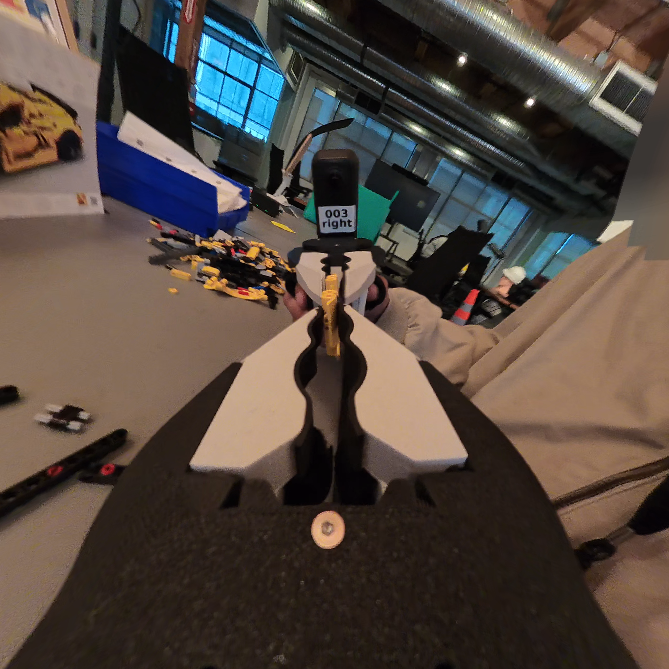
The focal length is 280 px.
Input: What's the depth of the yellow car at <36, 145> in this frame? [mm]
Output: 335 millimeters
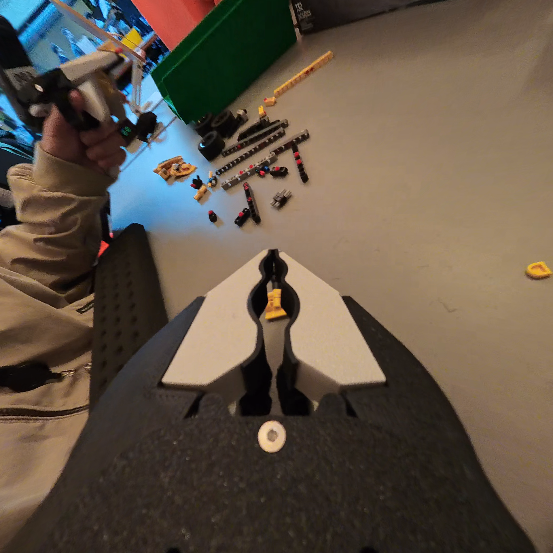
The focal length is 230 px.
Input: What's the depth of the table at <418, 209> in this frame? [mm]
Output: 176 millimeters
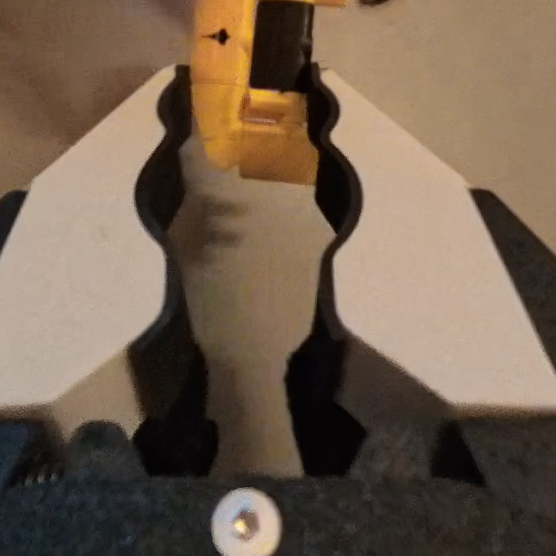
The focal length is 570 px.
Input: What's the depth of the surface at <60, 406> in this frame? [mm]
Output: 68 millimeters
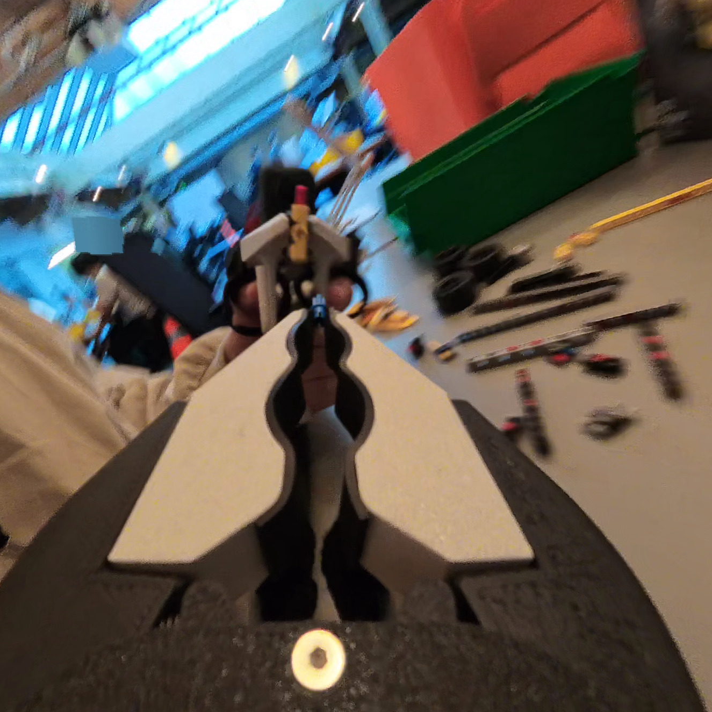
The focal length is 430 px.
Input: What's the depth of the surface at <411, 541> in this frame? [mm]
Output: 67 millimeters
